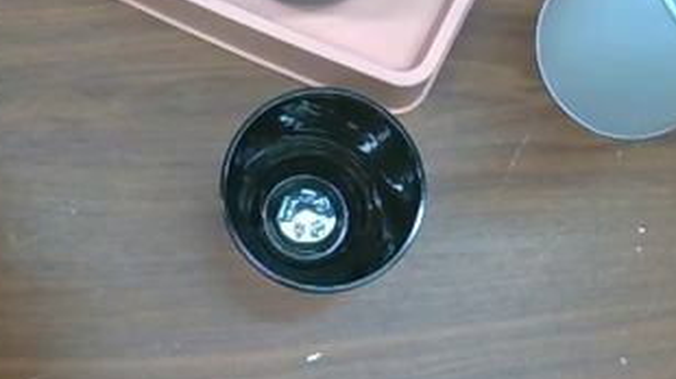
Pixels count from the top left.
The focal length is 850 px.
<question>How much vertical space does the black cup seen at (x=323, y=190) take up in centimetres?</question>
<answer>~9.1 cm</answer>
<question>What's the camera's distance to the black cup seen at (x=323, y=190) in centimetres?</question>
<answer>~45.9 cm</answer>
